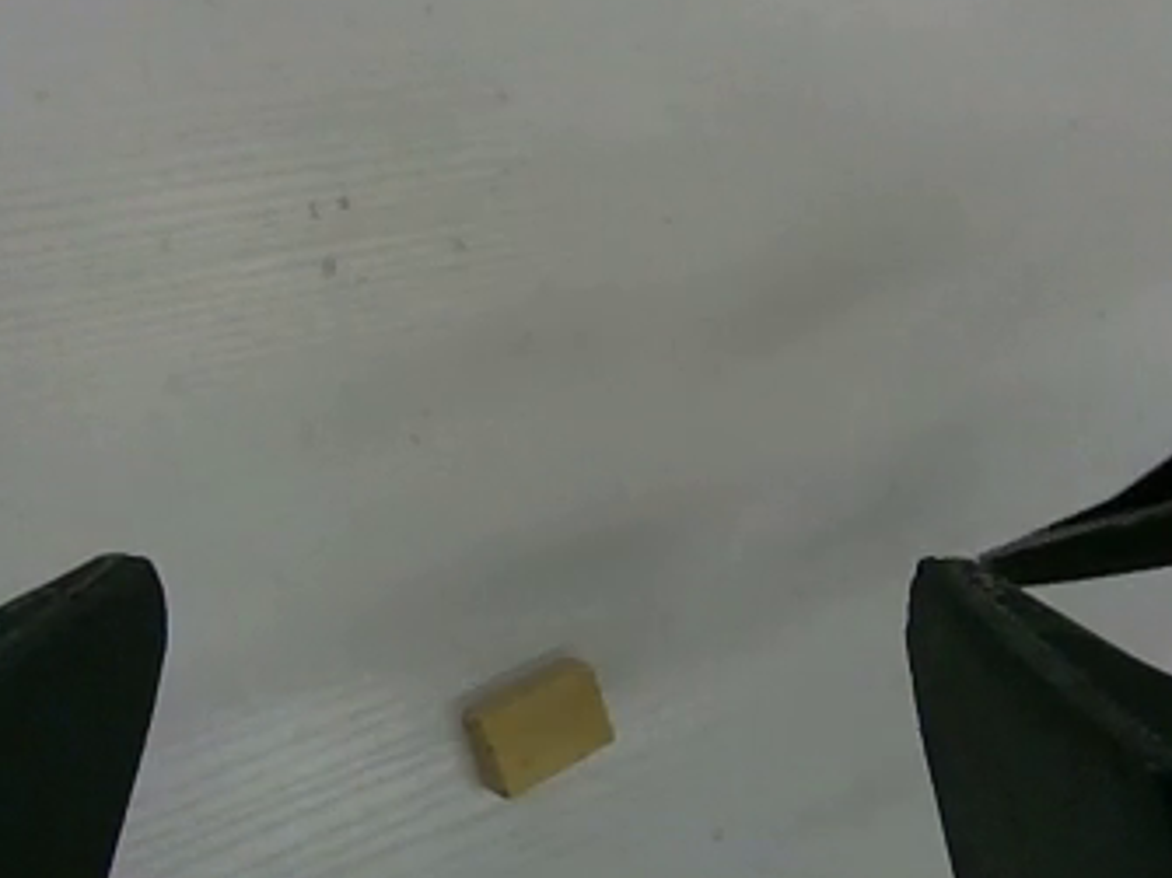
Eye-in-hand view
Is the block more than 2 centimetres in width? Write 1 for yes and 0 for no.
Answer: 1
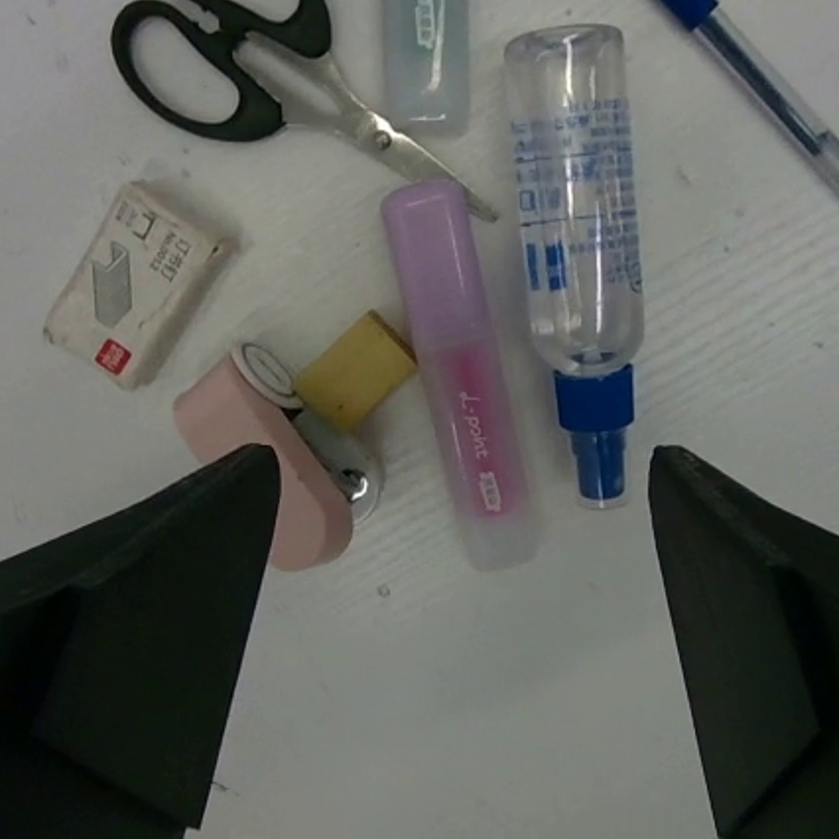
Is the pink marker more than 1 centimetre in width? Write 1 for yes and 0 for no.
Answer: 1
